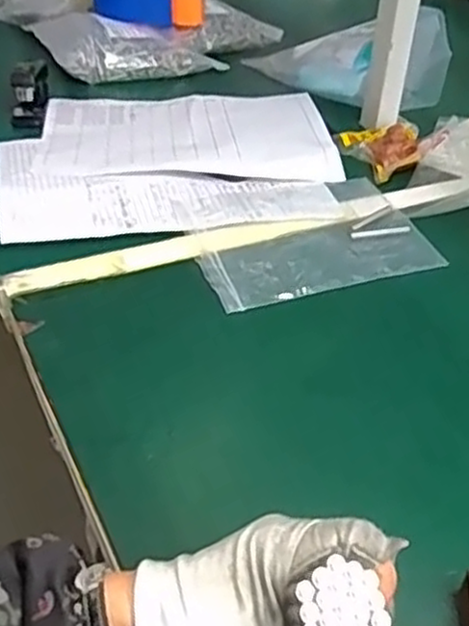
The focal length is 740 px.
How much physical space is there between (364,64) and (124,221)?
0.352m

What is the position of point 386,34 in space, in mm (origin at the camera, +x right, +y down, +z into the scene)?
(161, -295, 762)

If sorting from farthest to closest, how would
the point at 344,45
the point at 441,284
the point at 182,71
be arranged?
the point at 182,71 → the point at 344,45 → the point at 441,284

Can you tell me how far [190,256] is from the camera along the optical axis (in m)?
0.619

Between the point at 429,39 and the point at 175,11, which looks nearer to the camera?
the point at 429,39

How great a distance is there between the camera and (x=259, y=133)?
794mm

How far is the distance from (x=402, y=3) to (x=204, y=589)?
0.633m

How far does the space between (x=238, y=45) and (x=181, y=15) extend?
0.113 metres

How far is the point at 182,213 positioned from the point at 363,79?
0.304m

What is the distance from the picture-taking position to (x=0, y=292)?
1.872ft

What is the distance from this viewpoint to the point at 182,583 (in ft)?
1.066

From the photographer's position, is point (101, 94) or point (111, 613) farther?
point (101, 94)

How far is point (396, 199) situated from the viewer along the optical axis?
0.712 metres

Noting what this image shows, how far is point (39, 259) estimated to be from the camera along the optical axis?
60.1cm

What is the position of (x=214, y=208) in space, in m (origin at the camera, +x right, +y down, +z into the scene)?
(-0.017, -0.094, 0.663)

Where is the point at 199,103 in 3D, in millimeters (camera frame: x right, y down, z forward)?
(-38, -244, 863)

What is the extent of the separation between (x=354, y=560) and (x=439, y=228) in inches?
16.77

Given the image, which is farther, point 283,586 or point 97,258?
point 97,258

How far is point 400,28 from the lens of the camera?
2.485 feet

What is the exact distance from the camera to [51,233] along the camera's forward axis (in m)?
0.618

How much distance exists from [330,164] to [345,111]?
5.98 inches

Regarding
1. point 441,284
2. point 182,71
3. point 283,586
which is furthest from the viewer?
point 182,71

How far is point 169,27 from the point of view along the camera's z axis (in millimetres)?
964
